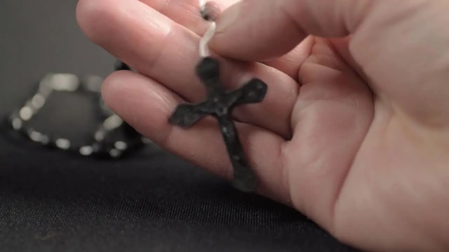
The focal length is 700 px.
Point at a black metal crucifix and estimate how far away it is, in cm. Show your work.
Location: (223, 114)
Endpoints: (204, 58), (247, 190)
Apparent size = sqrt((247 - 204)**2 + (190 - 58)**2) = 139 px
True size ~ 3.9 cm
Distance = focal length * true size / apparent size = 700 * 3.9 / 139 = 19.6 cm
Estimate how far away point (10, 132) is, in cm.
26.0
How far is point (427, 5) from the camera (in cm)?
17.3
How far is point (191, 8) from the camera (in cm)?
22.3
